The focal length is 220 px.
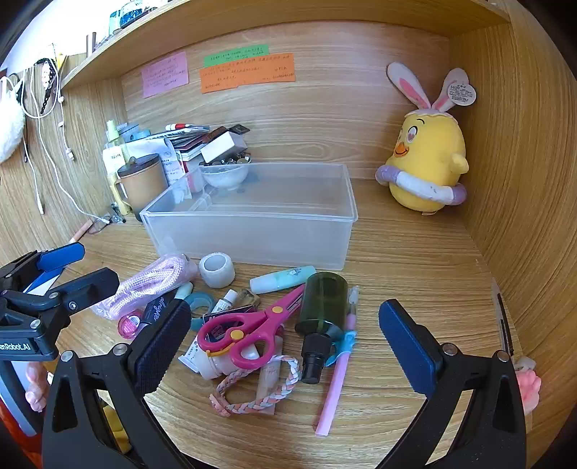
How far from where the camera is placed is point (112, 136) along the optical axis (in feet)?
1.017

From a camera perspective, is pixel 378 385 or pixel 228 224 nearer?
pixel 378 385

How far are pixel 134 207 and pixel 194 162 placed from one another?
152 millimetres

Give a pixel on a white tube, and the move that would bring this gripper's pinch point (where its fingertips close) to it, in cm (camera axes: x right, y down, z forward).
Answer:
(205,360), offset (-6.3, 5.8, 1.8)

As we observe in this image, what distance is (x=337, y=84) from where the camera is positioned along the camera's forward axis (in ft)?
1.133

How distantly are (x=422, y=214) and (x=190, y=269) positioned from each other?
36.0 centimetres

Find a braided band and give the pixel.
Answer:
(260, 393)

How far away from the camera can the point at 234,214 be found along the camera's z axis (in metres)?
0.224

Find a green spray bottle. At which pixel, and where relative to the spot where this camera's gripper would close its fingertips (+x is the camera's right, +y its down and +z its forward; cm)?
(322, 301), offset (3.0, 1.5, 4.8)

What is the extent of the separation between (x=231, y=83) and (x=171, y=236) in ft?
1.134

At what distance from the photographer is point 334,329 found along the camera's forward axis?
0.162 meters

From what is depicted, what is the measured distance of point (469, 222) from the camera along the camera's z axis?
27.9 cm

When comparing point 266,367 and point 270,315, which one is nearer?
point 266,367

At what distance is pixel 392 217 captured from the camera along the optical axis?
33.3cm

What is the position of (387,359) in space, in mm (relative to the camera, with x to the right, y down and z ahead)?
(90, 105, 159)

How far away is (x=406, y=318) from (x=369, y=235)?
0.230 m

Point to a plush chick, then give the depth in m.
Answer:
[427, 162], 0.259 m

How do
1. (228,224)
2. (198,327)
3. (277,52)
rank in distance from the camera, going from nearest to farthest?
(198,327), (228,224), (277,52)

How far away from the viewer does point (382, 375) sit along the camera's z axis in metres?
0.148

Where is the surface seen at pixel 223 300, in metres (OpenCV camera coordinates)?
(-0.056, 0.057, 0.194)

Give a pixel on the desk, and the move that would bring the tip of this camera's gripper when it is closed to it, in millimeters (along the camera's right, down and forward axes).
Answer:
(414, 260), offset (167, -9, 123)

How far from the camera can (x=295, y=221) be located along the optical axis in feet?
0.711
